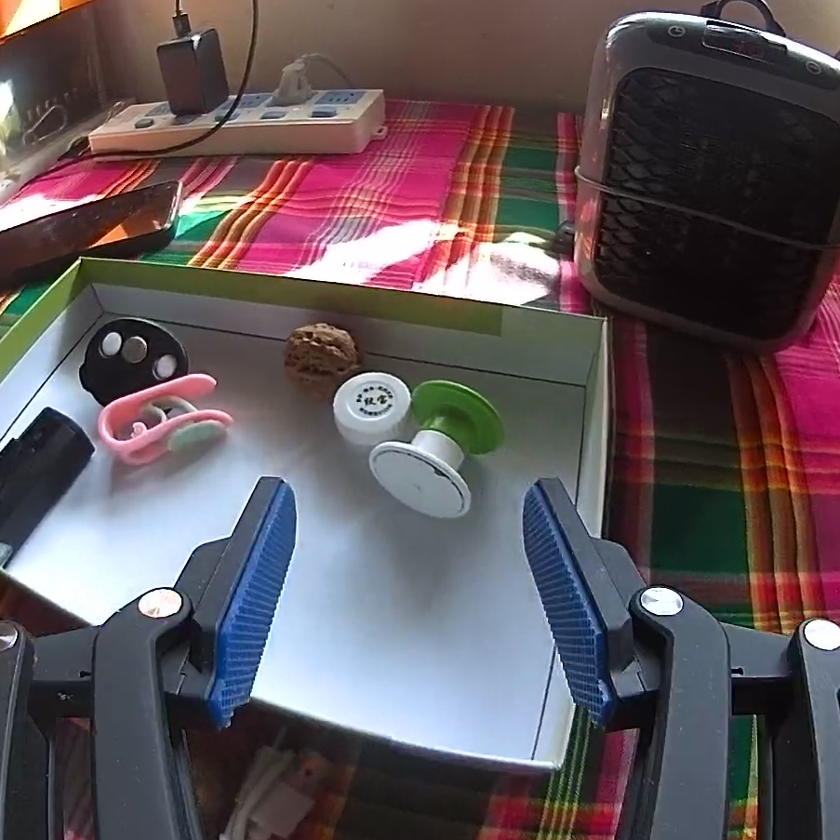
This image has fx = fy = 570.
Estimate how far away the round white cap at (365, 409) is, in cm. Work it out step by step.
Physical size ≈ 2.6 cm
Edges: (333, 409), (409, 409)
Size in pixels = 409 - 333 = 76 px
Depth = focal length * physical size / size in pixels = 570 * 2.6 / 76 = 19.5 cm
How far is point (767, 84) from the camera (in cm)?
15.5
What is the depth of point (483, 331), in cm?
21.2
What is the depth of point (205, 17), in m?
0.51
